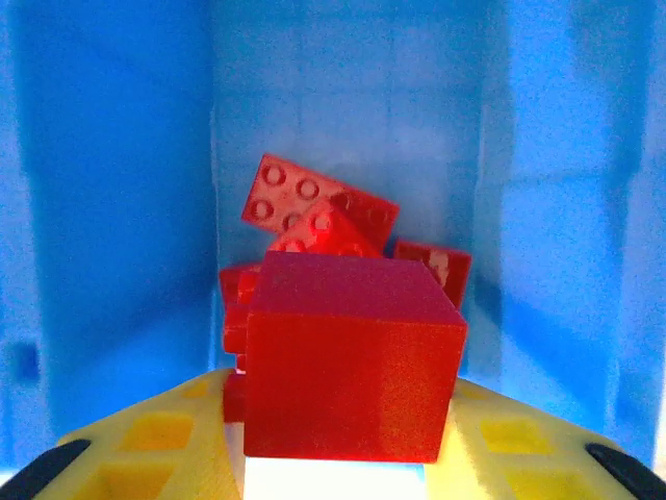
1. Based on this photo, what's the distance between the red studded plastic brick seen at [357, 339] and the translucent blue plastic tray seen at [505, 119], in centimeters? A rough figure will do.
13 cm
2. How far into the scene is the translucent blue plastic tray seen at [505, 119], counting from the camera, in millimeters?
159 mm
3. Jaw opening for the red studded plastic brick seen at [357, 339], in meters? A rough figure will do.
0.04 m
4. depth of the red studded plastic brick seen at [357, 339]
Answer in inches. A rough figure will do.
3 in
